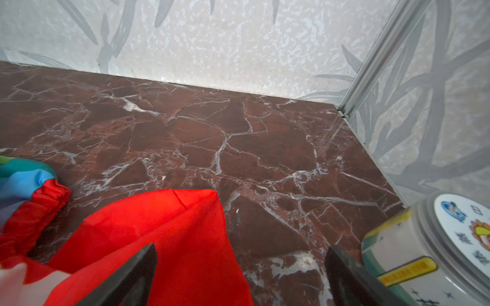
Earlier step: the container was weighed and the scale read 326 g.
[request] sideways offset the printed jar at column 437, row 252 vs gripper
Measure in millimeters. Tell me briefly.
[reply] Roughly 149 millimeters right.
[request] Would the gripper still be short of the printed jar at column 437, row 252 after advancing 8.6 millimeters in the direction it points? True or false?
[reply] True
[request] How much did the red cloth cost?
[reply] I can't tell what the red cloth cost from the photo.
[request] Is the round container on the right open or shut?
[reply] Shut
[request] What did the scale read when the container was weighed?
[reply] 326 g
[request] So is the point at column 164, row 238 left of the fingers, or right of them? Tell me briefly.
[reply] Left.
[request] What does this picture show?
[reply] A dark, marble-patterned surface holds bright red fabric with some multicoloured cloth at the left and a round, pale container with a printed top at the right, in front of pale walls with a grey leaf pattern.
